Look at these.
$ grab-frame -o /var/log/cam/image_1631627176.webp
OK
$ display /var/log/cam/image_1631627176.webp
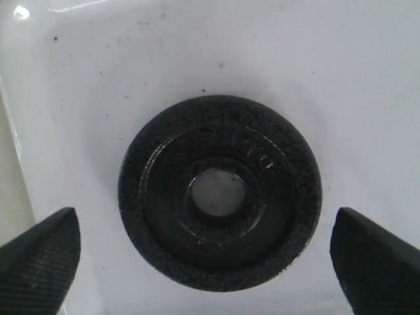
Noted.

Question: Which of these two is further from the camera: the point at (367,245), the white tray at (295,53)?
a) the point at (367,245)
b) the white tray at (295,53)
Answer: b)

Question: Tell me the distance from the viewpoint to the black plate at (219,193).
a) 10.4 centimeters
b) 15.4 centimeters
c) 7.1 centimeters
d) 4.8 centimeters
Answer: b)

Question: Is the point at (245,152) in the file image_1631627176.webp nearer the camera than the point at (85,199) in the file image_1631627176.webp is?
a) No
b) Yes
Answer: b)

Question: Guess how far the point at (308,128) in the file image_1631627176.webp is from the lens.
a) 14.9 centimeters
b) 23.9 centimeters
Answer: a)

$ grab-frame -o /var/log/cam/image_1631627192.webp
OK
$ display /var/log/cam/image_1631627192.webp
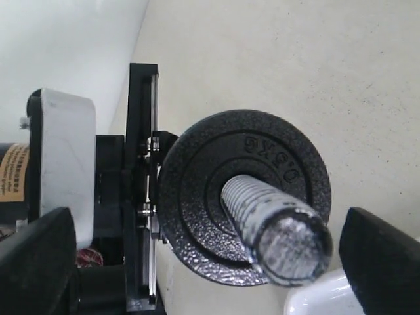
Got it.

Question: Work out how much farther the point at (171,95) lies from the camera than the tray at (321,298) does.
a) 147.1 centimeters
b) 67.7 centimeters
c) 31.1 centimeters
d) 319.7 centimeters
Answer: c)

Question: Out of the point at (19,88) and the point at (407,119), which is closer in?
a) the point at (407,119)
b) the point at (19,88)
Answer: a)

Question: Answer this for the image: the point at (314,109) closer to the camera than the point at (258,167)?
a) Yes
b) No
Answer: b)

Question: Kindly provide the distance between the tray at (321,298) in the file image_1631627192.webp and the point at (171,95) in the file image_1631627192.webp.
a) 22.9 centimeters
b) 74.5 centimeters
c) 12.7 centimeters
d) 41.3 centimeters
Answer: d)

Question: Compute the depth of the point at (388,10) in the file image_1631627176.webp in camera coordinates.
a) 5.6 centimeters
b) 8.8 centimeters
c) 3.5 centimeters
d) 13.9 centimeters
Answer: d)

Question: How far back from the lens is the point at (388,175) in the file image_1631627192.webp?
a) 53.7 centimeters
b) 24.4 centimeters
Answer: b)

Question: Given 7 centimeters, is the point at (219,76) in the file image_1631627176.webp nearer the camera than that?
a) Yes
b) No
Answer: b)

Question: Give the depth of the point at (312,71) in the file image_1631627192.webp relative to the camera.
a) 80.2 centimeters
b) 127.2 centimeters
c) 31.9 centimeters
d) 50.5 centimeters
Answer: c)

